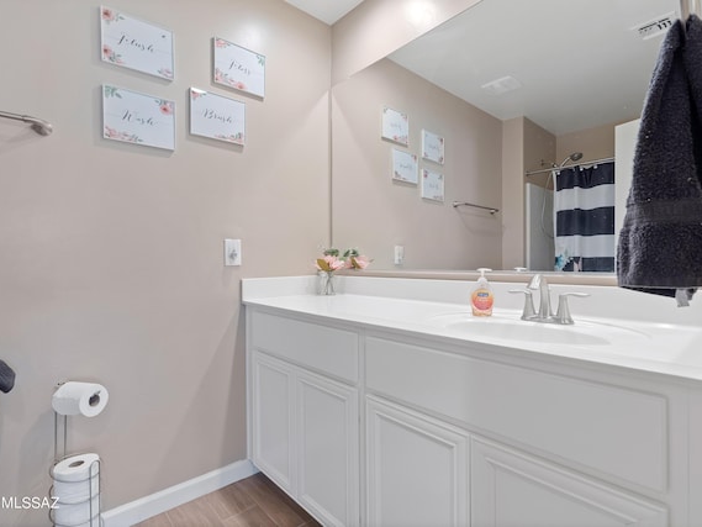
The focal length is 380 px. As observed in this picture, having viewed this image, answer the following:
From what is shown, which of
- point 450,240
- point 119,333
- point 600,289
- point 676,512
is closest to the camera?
point 676,512

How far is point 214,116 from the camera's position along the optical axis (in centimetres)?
159

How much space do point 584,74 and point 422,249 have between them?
87 centimetres

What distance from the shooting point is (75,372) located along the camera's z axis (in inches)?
50.8

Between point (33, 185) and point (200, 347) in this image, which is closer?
point (33, 185)

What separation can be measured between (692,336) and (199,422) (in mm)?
1657

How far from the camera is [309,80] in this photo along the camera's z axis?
1976 mm

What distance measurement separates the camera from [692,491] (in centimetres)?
59

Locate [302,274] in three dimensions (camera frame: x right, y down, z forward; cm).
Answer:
(-24, 6, 193)

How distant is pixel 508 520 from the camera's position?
808 mm

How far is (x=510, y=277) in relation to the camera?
138 cm

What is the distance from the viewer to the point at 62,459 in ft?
4.13

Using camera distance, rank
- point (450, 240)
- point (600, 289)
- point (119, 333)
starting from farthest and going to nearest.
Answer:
1. point (450, 240)
2. point (119, 333)
3. point (600, 289)

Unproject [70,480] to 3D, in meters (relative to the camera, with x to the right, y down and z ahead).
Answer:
(-0.86, 0.67, 1.16)

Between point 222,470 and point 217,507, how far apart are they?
0.49 feet

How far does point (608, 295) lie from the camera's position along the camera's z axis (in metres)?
1.14

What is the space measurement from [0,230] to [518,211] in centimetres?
171

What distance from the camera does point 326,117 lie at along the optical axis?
2045 mm

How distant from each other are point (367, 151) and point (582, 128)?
101 cm

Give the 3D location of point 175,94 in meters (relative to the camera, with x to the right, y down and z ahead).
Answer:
(-0.69, -0.67, 1.49)

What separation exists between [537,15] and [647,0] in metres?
0.33

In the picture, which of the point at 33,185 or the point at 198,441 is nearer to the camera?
the point at 33,185

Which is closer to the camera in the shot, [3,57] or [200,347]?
[3,57]
